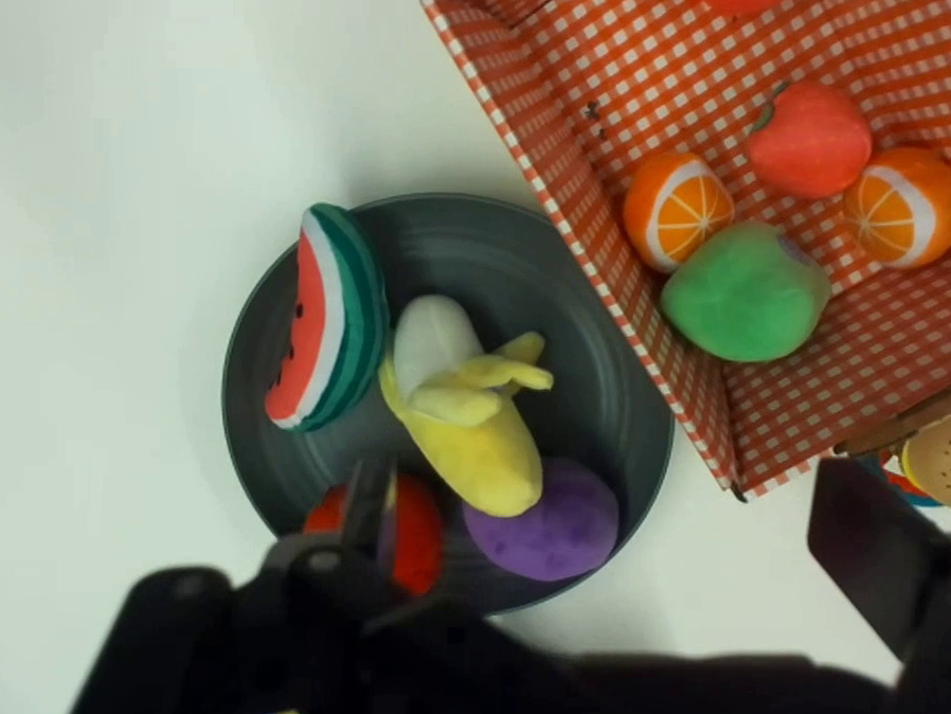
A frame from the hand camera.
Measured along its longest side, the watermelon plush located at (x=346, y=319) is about one hundred fourteen millimetres.
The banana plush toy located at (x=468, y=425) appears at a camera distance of three hundred sixty millimetres.
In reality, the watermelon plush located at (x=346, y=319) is forty-eight millimetres wide.
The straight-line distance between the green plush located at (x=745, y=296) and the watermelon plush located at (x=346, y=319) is one hundred eighty-four millimetres.
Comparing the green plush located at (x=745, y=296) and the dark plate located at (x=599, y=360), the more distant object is the dark plate.
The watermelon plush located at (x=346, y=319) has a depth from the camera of three hundred seventy-seven millimetres.
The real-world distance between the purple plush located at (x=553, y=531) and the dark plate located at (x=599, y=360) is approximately ninety-eight millimetres.
